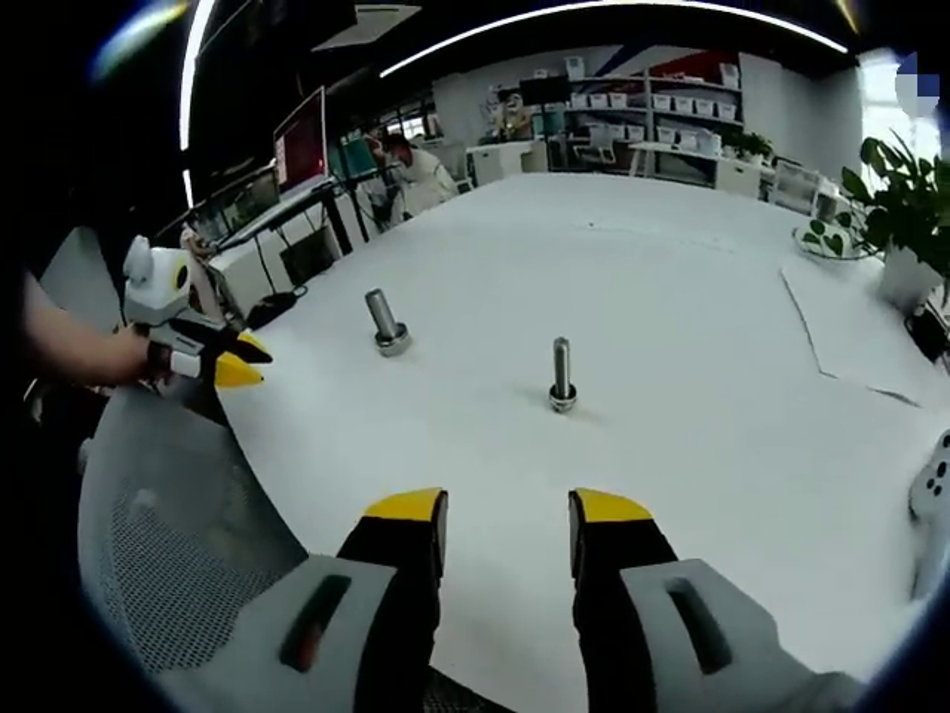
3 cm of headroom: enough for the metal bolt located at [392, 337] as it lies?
no
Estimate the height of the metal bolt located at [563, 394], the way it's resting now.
5.9 cm
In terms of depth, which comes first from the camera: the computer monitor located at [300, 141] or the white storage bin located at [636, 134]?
the computer monitor
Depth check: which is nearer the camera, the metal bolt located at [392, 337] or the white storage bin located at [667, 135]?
the metal bolt
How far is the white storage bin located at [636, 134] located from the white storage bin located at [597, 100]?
92.8 cm
